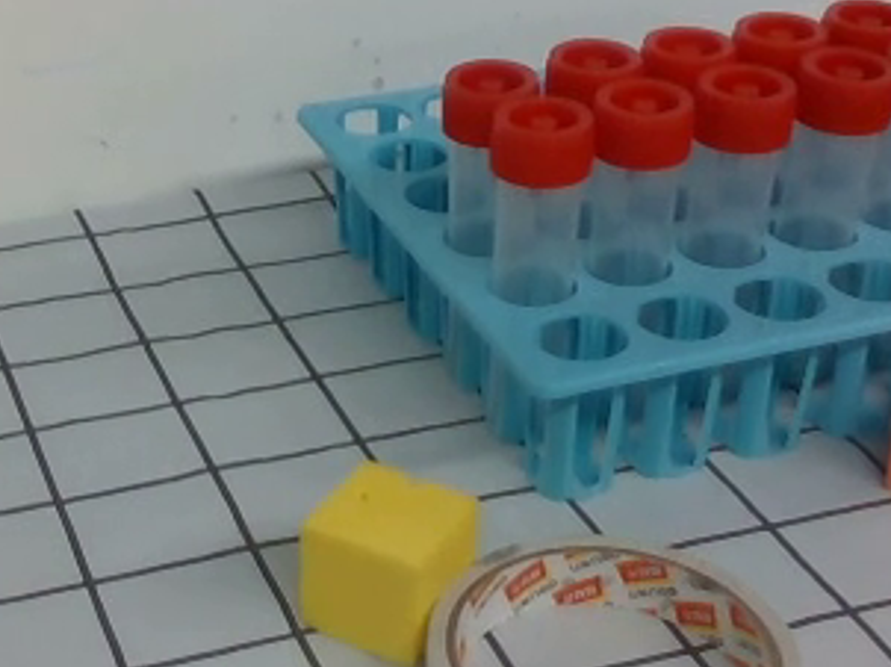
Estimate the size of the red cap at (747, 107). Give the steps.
Real size ≈ 2.7 cm
Opposite edges: (697, 107), (795, 107)
Size in pixels = 795 - 697 = 98 px
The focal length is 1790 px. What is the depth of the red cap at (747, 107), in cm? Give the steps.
Depth = focal length * real size / size in pixels = 1790 * 2.7 / 98 = 49.3 cm
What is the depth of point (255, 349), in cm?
60.5
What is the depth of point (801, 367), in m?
0.54
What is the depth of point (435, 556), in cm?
46.0
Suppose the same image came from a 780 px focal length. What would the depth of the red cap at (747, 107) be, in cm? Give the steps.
Depth = focal length * real size / size in pixels = 780 * 2.7 / 98 = 21.5 cm
